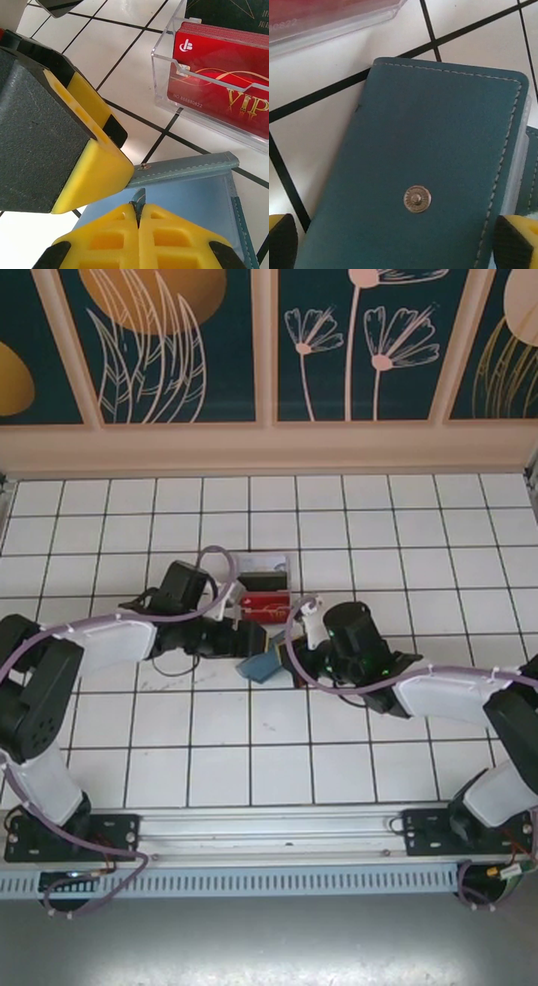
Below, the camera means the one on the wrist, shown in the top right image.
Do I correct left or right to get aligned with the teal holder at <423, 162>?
right
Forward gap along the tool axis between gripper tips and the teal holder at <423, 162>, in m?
roughly 0.022m
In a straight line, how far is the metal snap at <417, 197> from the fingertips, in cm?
roughly 1.5cm
